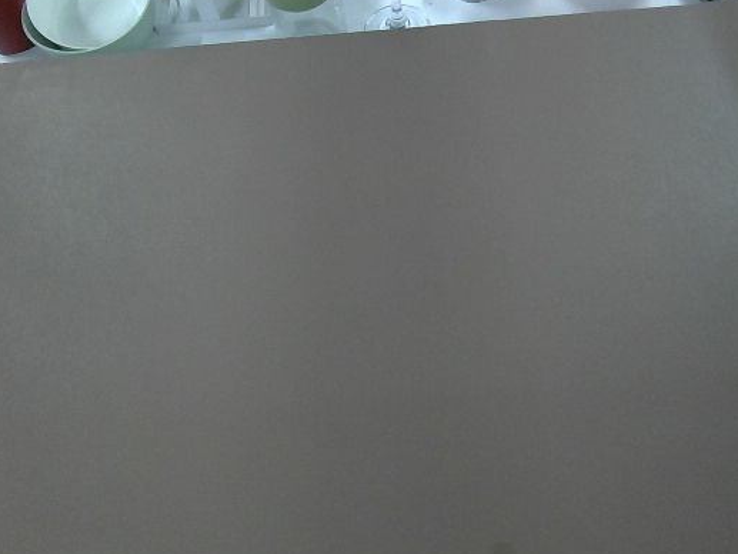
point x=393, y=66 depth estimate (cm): 56
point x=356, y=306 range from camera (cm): 49
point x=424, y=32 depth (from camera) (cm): 57
